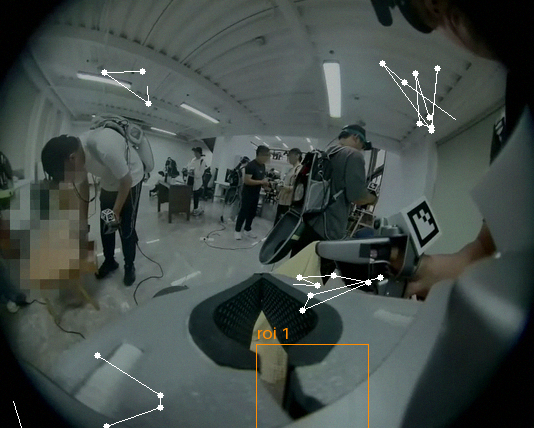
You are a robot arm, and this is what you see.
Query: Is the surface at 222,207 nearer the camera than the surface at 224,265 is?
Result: Nope
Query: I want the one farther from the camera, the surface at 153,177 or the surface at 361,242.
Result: The surface at 153,177
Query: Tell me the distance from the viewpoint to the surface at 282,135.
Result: 3.34 m
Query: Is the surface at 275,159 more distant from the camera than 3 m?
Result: Yep
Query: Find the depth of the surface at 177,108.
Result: 2.58 m
